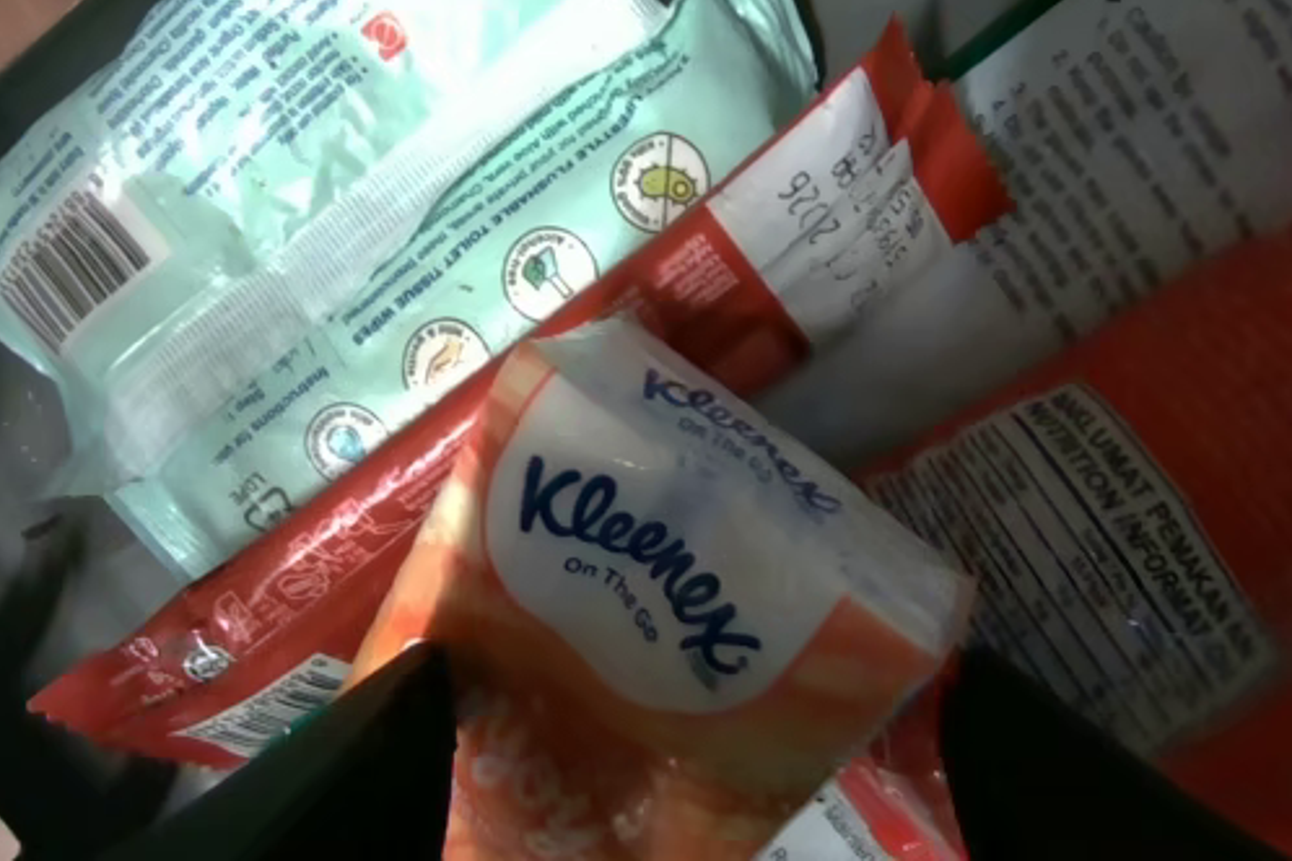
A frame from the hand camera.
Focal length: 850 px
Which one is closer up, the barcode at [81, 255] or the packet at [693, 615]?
the packet
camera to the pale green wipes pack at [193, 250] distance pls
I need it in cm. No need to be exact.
11 cm
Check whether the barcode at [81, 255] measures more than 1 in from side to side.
no
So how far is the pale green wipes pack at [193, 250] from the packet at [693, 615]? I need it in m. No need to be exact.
0.09 m
